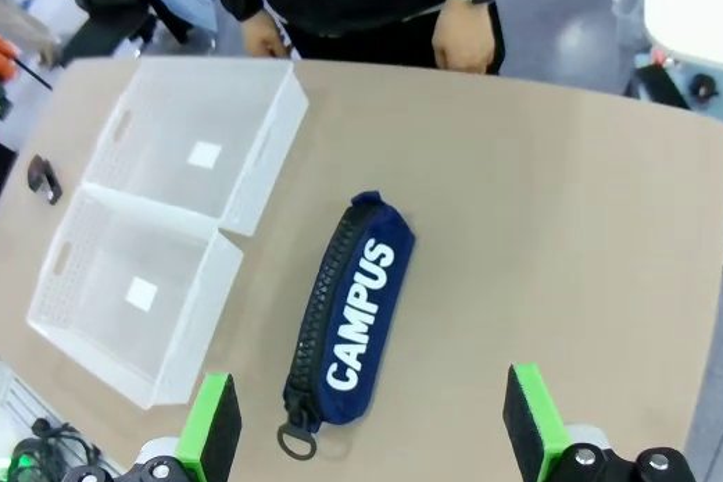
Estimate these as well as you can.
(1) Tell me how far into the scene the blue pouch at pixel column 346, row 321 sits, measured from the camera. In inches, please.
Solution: 18.7 inches
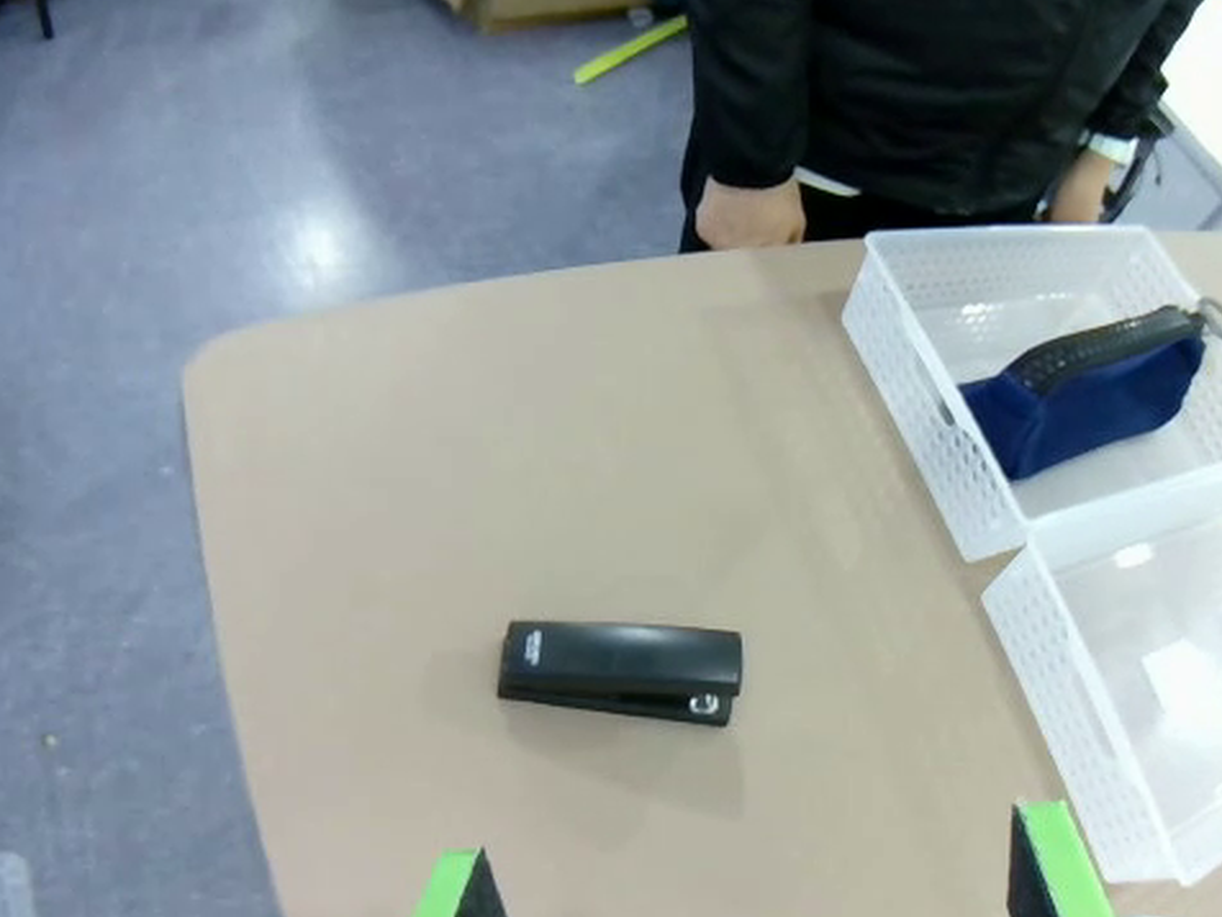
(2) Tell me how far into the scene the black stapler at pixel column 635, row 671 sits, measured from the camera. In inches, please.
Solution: 16.8 inches
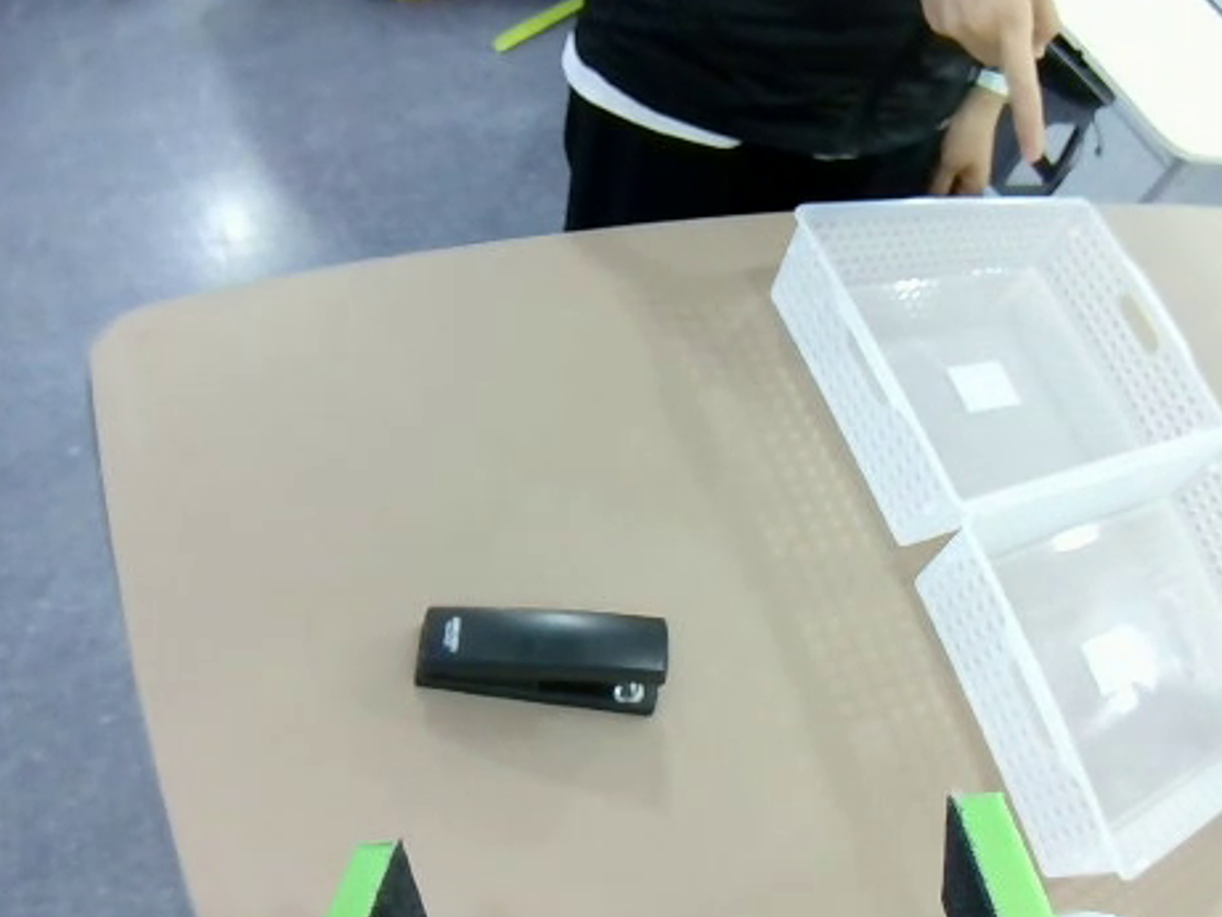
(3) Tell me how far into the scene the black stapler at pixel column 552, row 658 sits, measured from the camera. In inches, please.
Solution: 16.8 inches
